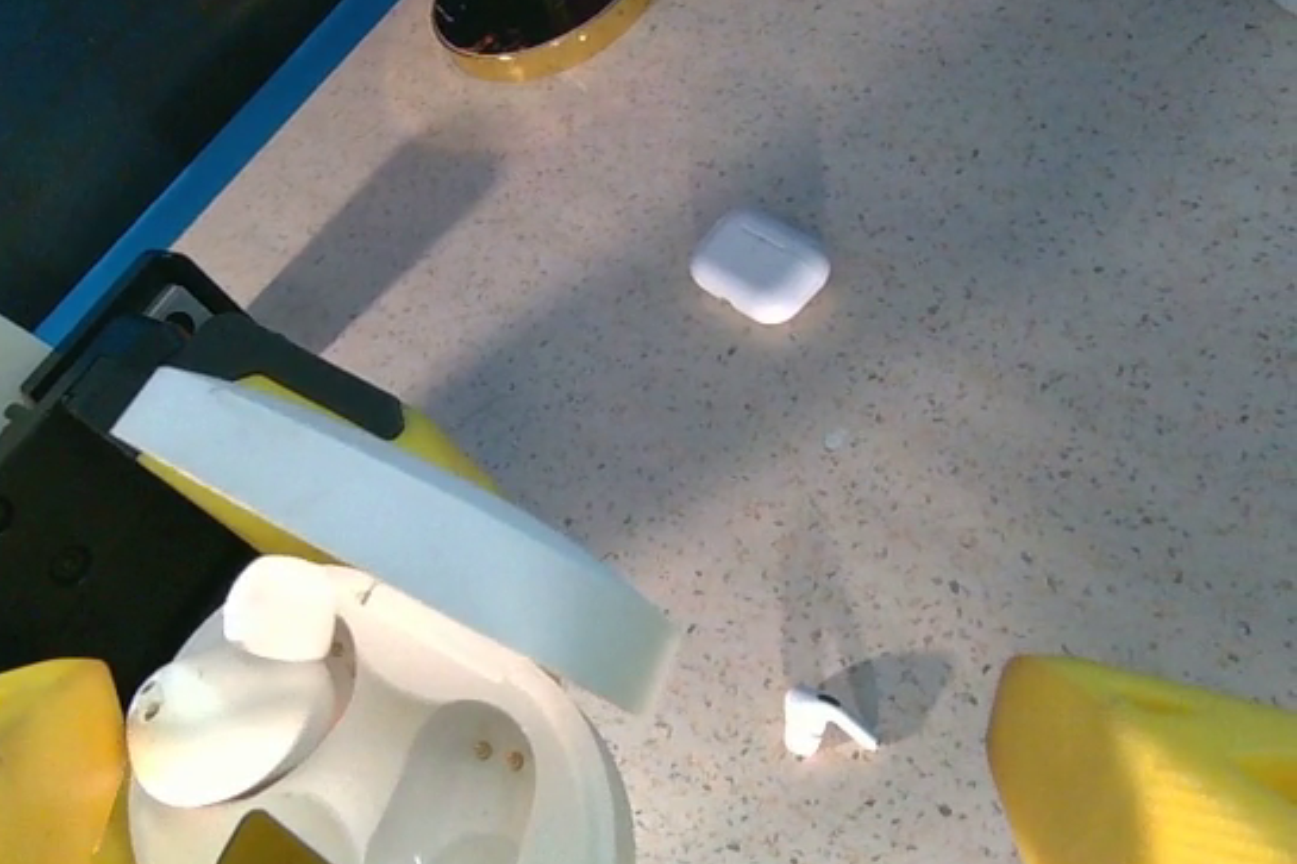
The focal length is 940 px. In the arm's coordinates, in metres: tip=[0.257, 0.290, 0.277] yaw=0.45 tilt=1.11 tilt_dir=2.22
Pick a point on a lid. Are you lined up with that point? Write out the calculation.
Lid: at (379, 508)
Where the gripper would land if it went straight down: (552, 707)
Offset right in the image ≈ -0.007 m
Offset up in the image ≈ 0.012 m
Image right, in the arm's axes = (cos(yaw), sin(yaw)) = (cos(0.45), sin(0.45)) = (0.900, 0.435)
Image up, in the arm's axes = (-sin(yaw), cos(yaw)) = (-0.435, 0.900)
Move = offset right · image right + offset up · image up = -0.007 · (0.900, 0.435) + 0.012 · (-0.435, 0.900) = (-0.012, 0.008) m
Goal = tip + move = (0.257, 0.290) + (-0.012, 0.008) = (0.245, 0.298) m
Distance to move = √((-0.012)² + 0.008²) = 0.014 m
Lined up (within 0.02 m)? 0.014 < 0.02, so yes
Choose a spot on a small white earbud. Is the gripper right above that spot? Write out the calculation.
Small white earbud: at (807, 710)
Where the gripper would land if it went straight down: (552, 707)
Offset right in the image ≈ -0.006 m, after correcting for the viewing angle (in raw pixels, the point is right of the landing spot)
Offset up in the image ≈ 0.059 m
Image right, in the arm's axes = (cos(yaw), sin(yaw)) = (cos(0.45), sin(0.45)) = (0.900, 0.435)
Image up, in the arm's axes = (-sin(yaw), cos(yaw)) = (-0.435, 0.900)
Move = offset right · image right + offset up · image up = -0.006 · (0.900, 0.435) + 0.059 · (-0.435, 0.900) = (-0.031, 0.050) m
Goal = tip + move = (0.257, 0.290) + (-0.031, 0.050) = (0.226, 0.340) m
Distance to move = √((-0.031)² + 0.050²) = 0.059 m
Lined up (within 0.02 m)? 0.059 ≥ 0.02, so no
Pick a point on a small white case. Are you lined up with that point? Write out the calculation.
Small white case: at (755, 263)
Where the gripper would land if it went straight down: (552, 707)
Offset right in the image ≈ 0.003 m
Offset up in the image ≈ 0.246 m
Image right, in the arm's axes = (cos(yaw), sin(yaw)) = (cos(0.45), sin(0.45)) = (0.900, 0.435)
Image up, in the arm's axes = (-sin(yaw), cos(yaw)) = (-0.435, 0.900)
Move = offset right · image right + offset up · image up = 0.003 · (0.900, 0.435) + 0.246 · (-0.435, 0.900) = (-0.104, 0.223) m
Goal = tip + move = (0.257, 0.290) + (-0.104, 0.223) = (0.153, 0.513) m
Distance to move = √((-0.104)² + 0.223²) = 0.246 m
Lined up (within 0.02 m)? 0.246 ≥ 0.02, so no
